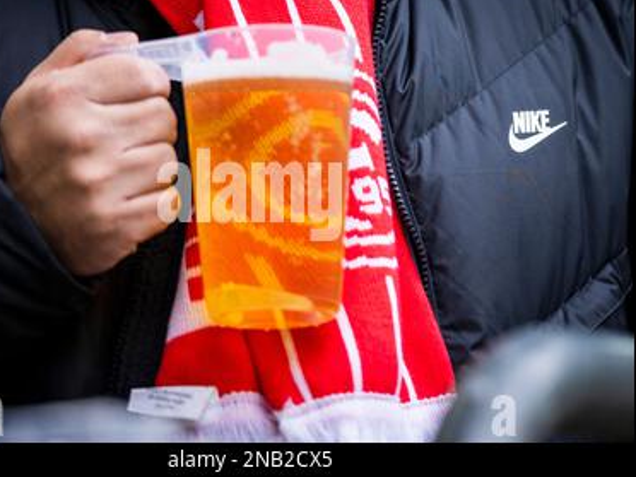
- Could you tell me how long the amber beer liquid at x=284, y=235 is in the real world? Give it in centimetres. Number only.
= 12.2
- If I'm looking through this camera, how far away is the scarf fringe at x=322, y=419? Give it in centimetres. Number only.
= 88.3
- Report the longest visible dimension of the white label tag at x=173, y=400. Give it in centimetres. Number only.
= 4.6
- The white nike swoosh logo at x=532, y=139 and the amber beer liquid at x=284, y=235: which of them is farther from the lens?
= white nike swoosh logo
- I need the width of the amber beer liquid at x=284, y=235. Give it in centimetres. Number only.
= 6.9
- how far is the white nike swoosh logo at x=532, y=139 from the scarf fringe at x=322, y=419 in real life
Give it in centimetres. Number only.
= 26.4
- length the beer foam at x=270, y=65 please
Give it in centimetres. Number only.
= 7.7
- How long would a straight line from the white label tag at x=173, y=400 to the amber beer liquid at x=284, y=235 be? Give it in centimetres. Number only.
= 12.3
